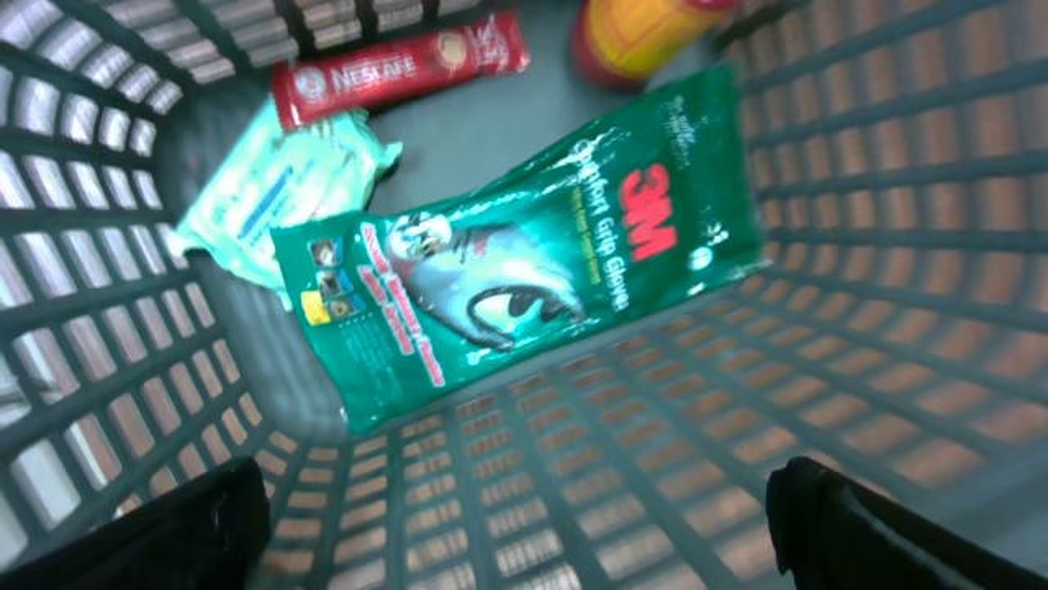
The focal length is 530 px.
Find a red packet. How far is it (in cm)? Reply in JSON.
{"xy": [398, 71], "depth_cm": 29.7}
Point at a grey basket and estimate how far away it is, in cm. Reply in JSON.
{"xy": [573, 477], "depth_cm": 24.2}
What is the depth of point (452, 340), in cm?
32.2
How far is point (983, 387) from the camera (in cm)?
21.5
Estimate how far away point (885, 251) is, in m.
0.283
